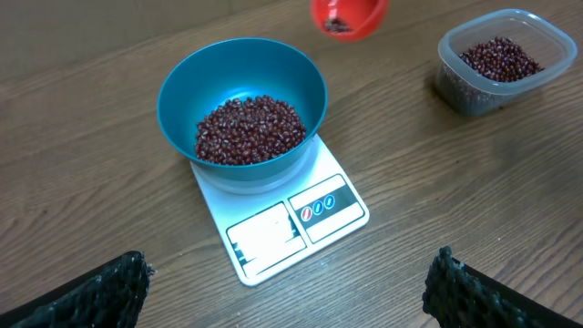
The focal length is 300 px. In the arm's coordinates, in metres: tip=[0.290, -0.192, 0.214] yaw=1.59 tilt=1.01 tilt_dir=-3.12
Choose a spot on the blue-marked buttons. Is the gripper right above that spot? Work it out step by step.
Blue-marked buttons: at (317, 209)
Going straight down, the gripper lands at: (290, 321)
Error right in the picture: about 0.028 m
Error up in the picture: about 0.107 m
Picture right, in the arm's axes = (cos(yaw), sin(yaw)) = (cos(1.59), sin(1.59)) = (-0.019, 1.000)
Picture up, in the arm's axes = (-sin(yaw), cos(yaw)) = (-1.000, -0.019)
Move = error right * picture right + error up * picture up = 0.028 * (-0.019, 1.000) + 0.107 * (-1.000, -0.019) = (-0.108, 0.026) m
New position = tip + move = (0.290, -0.192) + (-0.108, 0.026) = (0.182, -0.166) m
Distance to move = sqrt((-0.108)^2 + 0.026^2) = 0.111 m
Lined up (within 0.02 m)? 0.111 >= 0.02, so no
